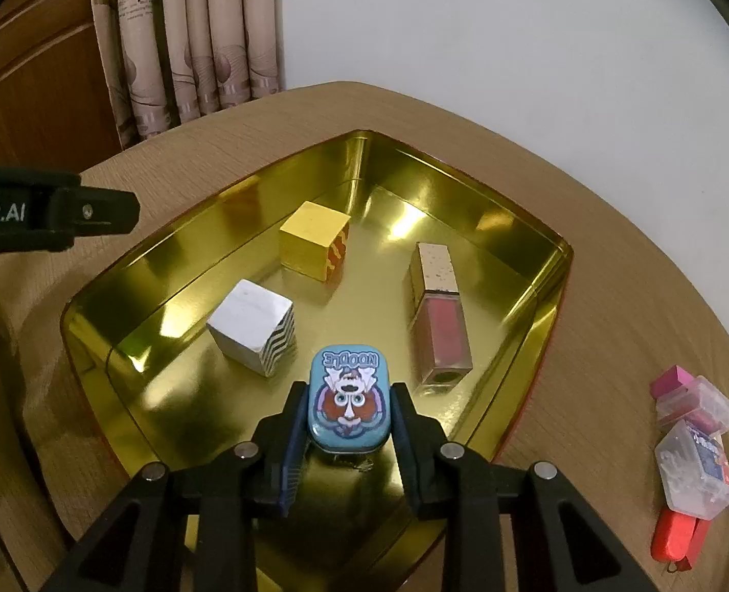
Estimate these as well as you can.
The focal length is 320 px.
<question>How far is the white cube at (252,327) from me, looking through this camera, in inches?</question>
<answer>5.4 in.</answer>
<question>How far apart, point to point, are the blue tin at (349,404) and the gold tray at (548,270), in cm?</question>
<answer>18.1 cm.</answer>
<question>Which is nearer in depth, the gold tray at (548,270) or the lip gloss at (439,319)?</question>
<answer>The lip gloss.</answer>
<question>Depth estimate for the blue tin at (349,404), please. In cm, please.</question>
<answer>10.4 cm.</answer>
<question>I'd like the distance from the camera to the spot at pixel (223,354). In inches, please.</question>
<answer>6.4 in.</answer>
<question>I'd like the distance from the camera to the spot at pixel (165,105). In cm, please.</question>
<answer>56.5 cm.</answer>
